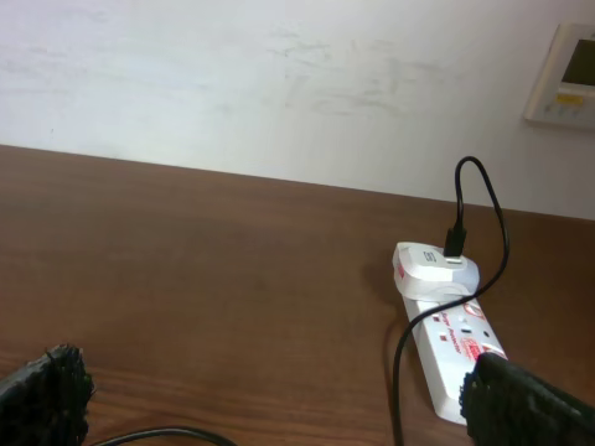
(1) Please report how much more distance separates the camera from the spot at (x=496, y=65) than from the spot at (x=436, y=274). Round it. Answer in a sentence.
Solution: Depth difference is 0.19 m.
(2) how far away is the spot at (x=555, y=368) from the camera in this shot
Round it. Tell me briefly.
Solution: Somewhere near 0.35 m.
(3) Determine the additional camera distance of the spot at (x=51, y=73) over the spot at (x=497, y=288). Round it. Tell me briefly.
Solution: by 0.10 m
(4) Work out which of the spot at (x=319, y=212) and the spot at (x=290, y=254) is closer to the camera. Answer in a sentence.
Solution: That's the spot at (x=290, y=254).
